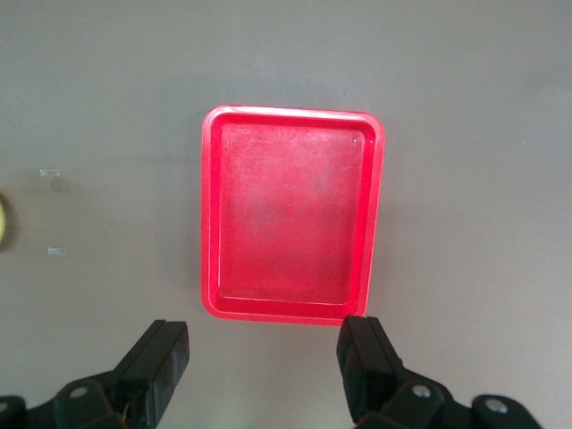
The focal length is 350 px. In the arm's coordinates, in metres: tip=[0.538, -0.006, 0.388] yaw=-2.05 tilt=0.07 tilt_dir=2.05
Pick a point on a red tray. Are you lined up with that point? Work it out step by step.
Red tray: at (292, 174)
Spot straight below the gripper: (288, 211)
Offset right in the image ≈ 0.008 m
Offset up in the image ≈ 0.057 m
Image right, in the arm's axes = (cos(yaw), sin(yaw)) = (cos(-2.05), sin(-2.05)) = (-0.461, -0.887)
Image up, in the arm's axes = (-sin(yaw), cos(yaw)) = (0.887, -0.461)
Move = offset right × image right + offset up × image up = 0.008 × (-0.461, -0.887) + 0.057 × (0.887, -0.461) = (0.047, -0.033) m
Target = tip + move = (0.538, -0.006) + (0.047, -0.033) = (0.585, -0.039) m
Length of the move = √(0.047² + (-0.033)²) = 0.057 m
Lined up (within 0.02 m)? 0.057 ≥ 0.02, so no
